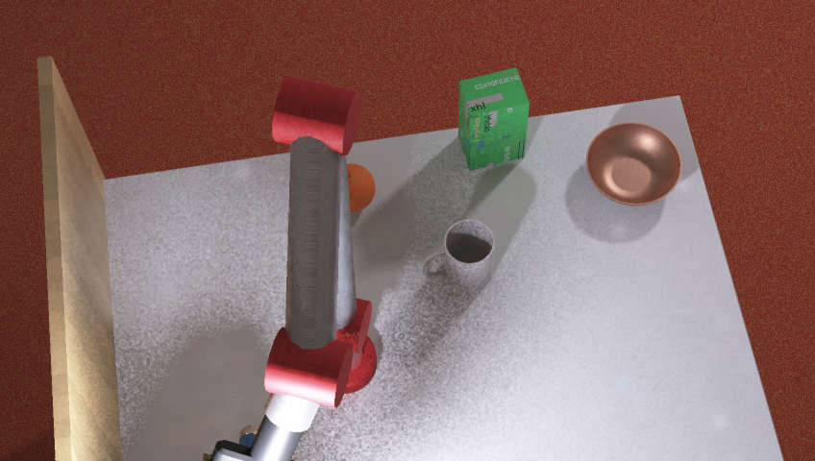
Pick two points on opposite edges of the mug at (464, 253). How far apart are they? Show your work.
Actual size ~ 11.0 cm
Endpoints: (451, 286), (478, 221)
Apparent size = sqrt((478 - 451)**2 + (286 - 221)**2) = 70 px
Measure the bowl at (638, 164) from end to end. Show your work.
Actual size ~ 15.0 cm
Endpoints: (586, 164), (681, 164)
Apparent size = 681 - 586 = 95 px
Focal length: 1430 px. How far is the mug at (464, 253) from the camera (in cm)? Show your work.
Distance from the camera = focal length * actual size / apparent size = 1430 * 11.0 / 70 = 224.7 cm
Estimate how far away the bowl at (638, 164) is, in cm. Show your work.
Distance from the camera = focal length * actual size / apparent size = 1430 * 15.0 / 95 = 225.8 cm
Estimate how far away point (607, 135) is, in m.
2.30
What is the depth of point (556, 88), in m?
3.31
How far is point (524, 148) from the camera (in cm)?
229.4
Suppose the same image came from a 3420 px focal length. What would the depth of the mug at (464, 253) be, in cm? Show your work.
Distance from the camera = focal length * actual size / apparent size = 3420 * 11.0 / 70 = 537.4 cm
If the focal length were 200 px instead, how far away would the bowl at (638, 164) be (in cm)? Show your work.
Distance from the camera = focal length * actual size / apparent size = 200 * 15.0 / 95 = 31.6 cm
